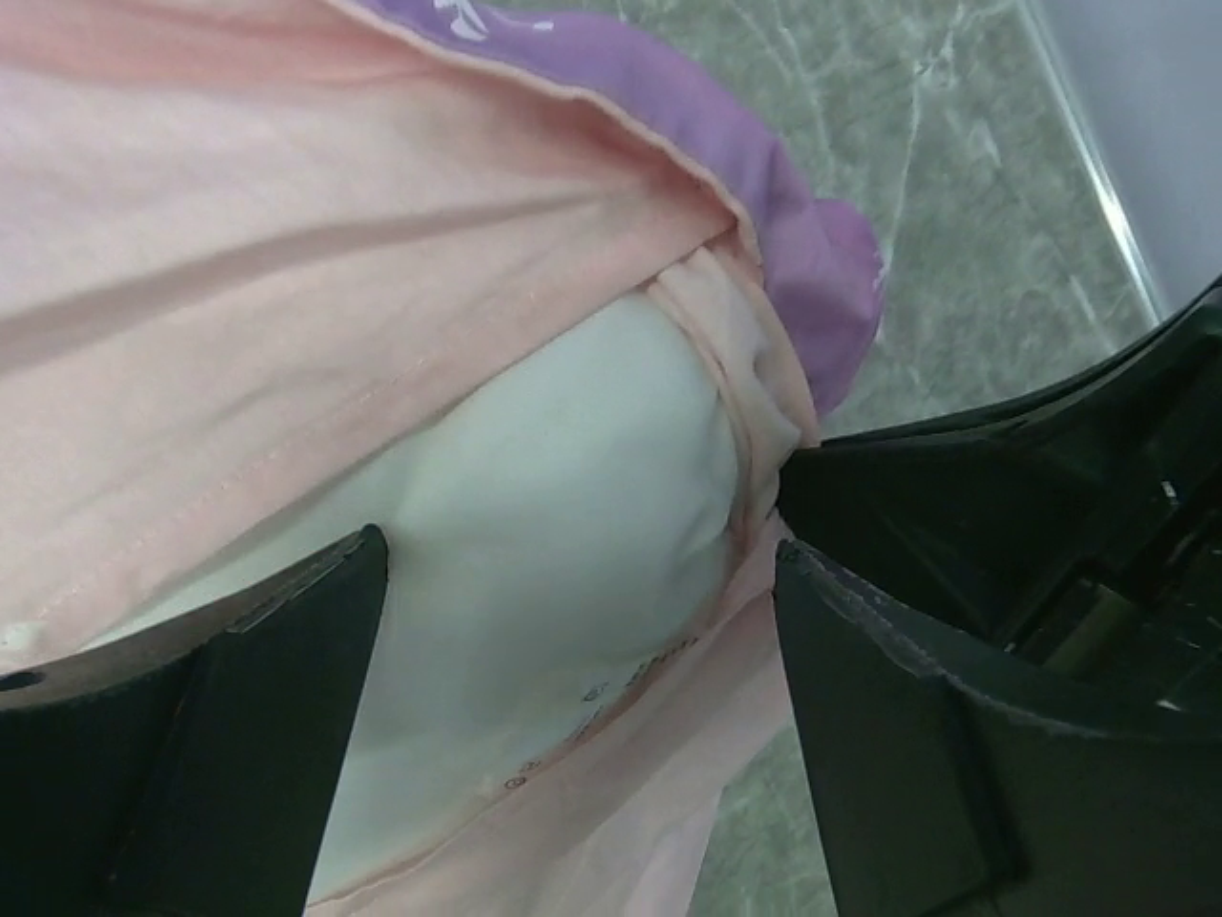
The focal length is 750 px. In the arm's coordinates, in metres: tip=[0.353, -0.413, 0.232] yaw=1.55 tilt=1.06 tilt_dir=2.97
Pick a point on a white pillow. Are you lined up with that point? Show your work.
White pillow: at (554, 535)
Where the gripper would land if it went straight down: (568, 553)
Gap right in the picture ≈ -0.003 m
Gap up in the picture ≈ 0.004 m
Picture right, in the arm's axes = (cos(yaw), sin(yaw)) = (cos(1.55), sin(1.55)) = (0.021, 1.000)
Picture up, in the arm's axes = (-sin(yaw), cos(yaw)) = (-1.000, 0.021)
Move = gap right · picture right + gap up · picture up = -0.003 · (0.021, 1.000) + 0.004 · (-1.000, 0.021) = (-0.004, -0.003) m
Goal = tip + move = (0.353, -0.413) + (-0.004, -0.003) = (0.349, -0.416) m
Length of the move = √((-0.004)² + (-0.003)²) = 0.005 m
Lined up (within 0.02 m)? 0.005 < 0.02, so yes
